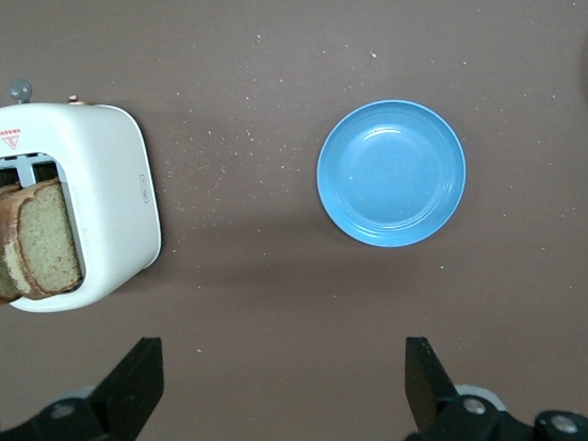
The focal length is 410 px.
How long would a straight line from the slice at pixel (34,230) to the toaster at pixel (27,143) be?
9.5 cm
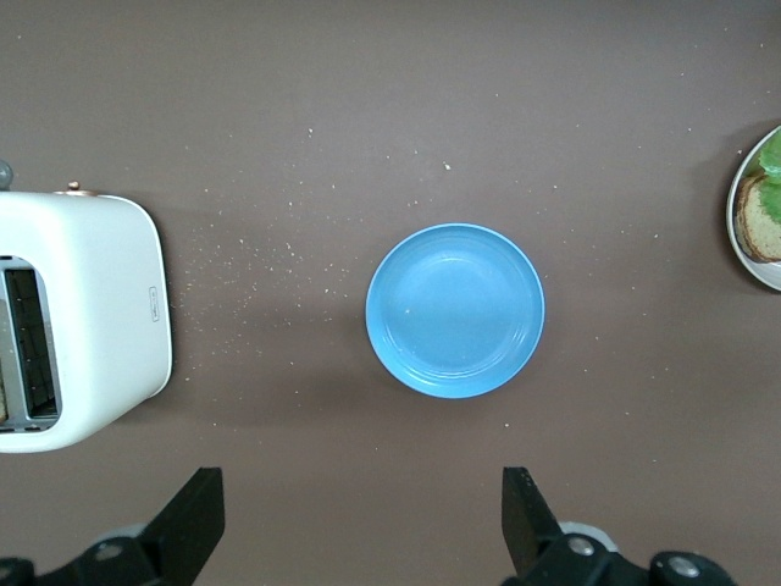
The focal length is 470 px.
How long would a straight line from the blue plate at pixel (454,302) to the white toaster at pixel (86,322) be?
35.9 cm
